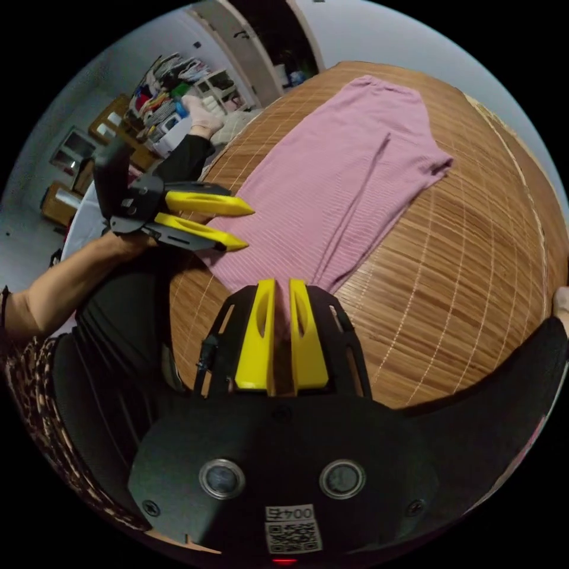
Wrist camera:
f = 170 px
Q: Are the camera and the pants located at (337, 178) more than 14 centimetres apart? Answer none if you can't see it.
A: yes
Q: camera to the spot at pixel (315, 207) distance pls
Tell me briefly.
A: Around 20.9 centimetres.
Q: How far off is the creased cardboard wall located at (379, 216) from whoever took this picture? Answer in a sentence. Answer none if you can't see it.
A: none
